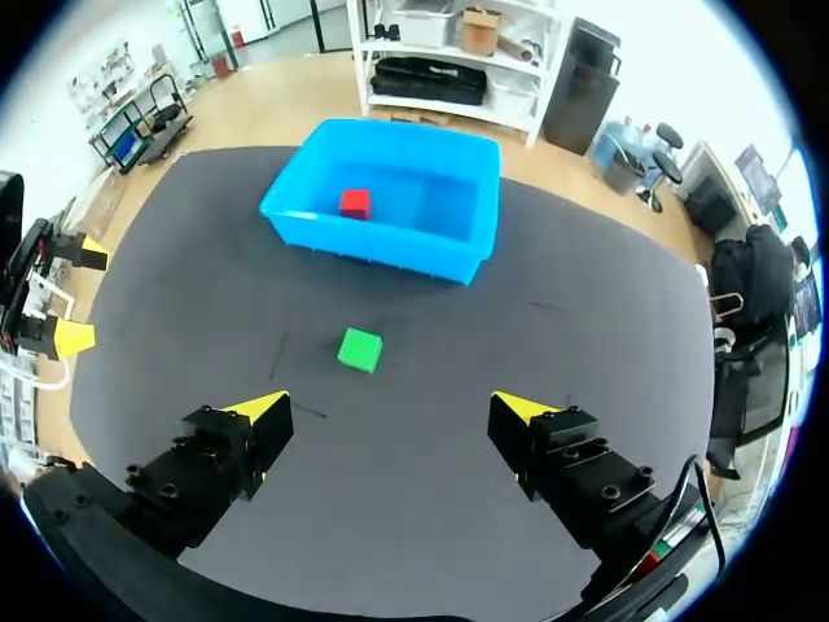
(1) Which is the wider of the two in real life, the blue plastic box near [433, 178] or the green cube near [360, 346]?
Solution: blue plastic box
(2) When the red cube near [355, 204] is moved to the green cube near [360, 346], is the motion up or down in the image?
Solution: down
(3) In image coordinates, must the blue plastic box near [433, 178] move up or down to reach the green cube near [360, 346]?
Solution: down
